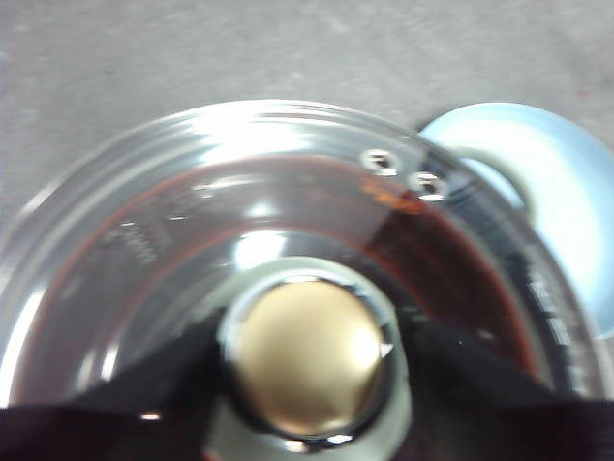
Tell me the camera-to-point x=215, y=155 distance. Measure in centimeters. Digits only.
20.5

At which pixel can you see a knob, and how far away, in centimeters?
x=310, y=359, 11.0 cm

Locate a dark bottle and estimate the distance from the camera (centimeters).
Not in this picture.

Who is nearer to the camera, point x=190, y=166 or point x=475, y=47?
point x=190, y=166

